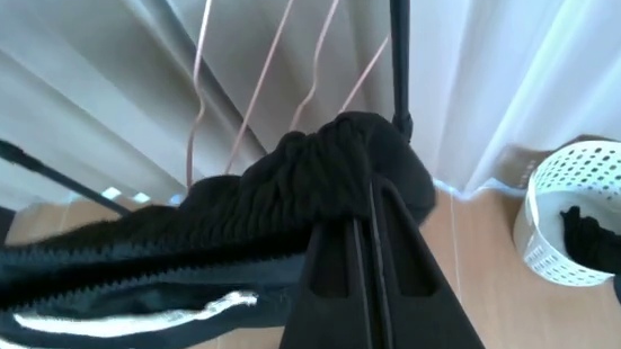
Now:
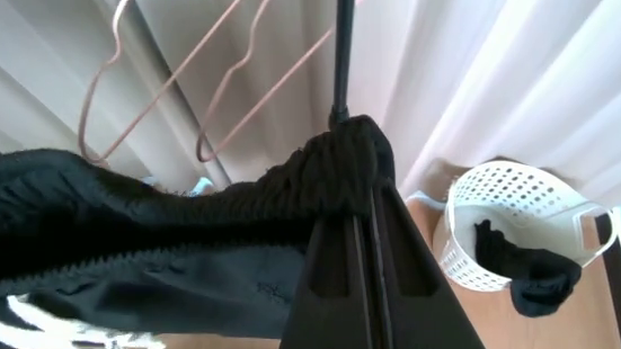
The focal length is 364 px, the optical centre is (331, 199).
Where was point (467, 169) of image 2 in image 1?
[546, 153]
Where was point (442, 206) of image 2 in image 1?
[521, 194]
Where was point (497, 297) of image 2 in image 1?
[597, 294]
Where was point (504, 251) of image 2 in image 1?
[600, 241]
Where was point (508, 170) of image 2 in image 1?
[597, 150]
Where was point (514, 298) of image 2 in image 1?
[619, 295]
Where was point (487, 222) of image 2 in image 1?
[575, 209]
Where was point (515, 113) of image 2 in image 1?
[599, 88]
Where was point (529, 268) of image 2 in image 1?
out of view
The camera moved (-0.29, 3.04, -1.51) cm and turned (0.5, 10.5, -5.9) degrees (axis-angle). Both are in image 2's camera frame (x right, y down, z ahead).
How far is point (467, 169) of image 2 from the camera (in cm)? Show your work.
In image 1: (546, 153)
Lens distortion: small
With the camera's turn undone = (546, 153) rotated by (-0.5, -10.5, 5.9) degrees = (467, 177)
Parallax in y = 177 - 169 = 8 px, too small to triangulate
Depth ~ 112.3 cm
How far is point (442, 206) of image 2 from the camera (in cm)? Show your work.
In image 1: (521, 194)
Lens distortion: small
With the camera's turn undone = (521, 194) rotated by (-0.5, -10.5, 5.9) degrees = (442, 212)
Parallax in y = 212 - 206 = 6 px, too small to triangulate
Depth ~ 135.8 cm
